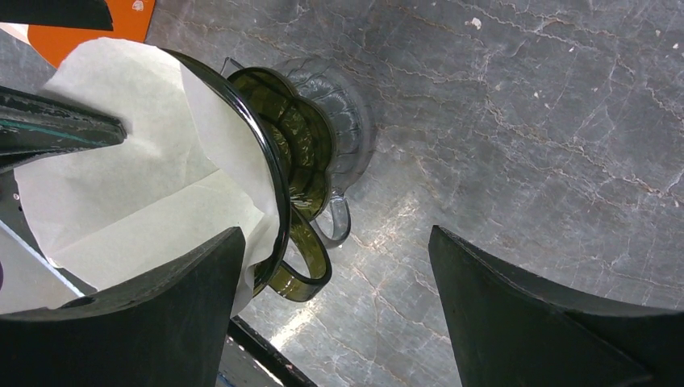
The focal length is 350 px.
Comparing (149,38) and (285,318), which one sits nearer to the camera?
(149,38)

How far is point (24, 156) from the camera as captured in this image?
4.95 inches

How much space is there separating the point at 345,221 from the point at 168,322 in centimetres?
22.7

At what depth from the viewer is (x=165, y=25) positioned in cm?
30.0

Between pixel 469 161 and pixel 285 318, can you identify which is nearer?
pixel 469 161

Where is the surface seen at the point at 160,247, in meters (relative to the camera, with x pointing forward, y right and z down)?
(0.149, -0.077, 0.023)

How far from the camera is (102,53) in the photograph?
0.112m

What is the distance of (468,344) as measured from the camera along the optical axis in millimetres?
107

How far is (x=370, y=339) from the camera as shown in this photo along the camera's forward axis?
1.107 ft

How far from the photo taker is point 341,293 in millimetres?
331

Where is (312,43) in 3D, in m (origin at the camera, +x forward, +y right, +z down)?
(0.270, -0.022, -0.117)

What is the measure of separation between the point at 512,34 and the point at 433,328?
9.70 inches

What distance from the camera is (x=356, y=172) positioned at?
28.9 centimetres

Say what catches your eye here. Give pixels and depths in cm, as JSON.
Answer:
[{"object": "filter", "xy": [138, 194], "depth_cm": 15.1}]

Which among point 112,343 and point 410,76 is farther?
point 410,76

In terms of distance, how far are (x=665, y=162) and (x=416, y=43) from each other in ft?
0.606

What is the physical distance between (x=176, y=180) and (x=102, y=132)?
34 millimetres

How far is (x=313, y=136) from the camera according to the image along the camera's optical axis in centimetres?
18.9
